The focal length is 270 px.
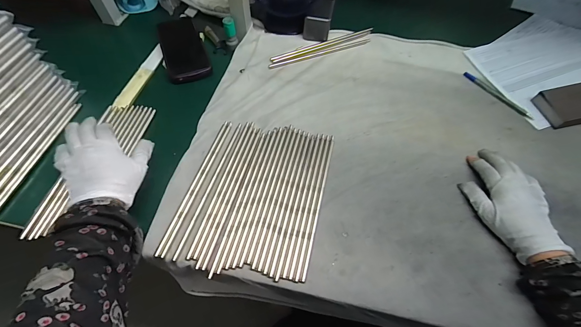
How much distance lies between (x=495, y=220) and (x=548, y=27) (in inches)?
23.31

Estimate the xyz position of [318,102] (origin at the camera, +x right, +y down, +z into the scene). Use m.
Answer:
(0.050, -0.109, 0.475)

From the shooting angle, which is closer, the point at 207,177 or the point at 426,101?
the point at 207,177

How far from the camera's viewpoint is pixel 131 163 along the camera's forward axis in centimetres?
34.8

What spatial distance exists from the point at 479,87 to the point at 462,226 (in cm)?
29.6

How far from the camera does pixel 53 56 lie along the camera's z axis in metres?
0.60

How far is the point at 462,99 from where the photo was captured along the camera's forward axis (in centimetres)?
48.3

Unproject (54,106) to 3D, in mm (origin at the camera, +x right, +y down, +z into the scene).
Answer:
(-385, -92, 434)

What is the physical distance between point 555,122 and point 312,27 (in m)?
0.47

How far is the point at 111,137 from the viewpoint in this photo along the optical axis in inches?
14.33

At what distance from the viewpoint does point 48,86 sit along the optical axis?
0.42 m

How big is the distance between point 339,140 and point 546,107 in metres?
0.38

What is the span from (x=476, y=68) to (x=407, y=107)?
0.669ft

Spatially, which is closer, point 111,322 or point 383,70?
point 111,322

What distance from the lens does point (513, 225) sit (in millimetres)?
345

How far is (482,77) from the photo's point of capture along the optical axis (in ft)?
1.72

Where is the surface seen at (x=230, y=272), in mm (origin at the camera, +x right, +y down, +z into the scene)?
(-75, 136, 332)

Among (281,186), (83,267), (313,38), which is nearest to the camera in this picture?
(83,267)

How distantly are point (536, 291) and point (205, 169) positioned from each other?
0.45 meters

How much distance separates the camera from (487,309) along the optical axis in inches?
12.78

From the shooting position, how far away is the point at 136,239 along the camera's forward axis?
32.5 centimetres

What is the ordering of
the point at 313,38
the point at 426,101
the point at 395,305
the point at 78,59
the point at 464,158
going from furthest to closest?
the point at 78,59 → the point at 313,38 → the point at 426,101 → the point at 464,158 → the point at 395,305

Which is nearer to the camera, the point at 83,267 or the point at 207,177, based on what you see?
the point at 83,267
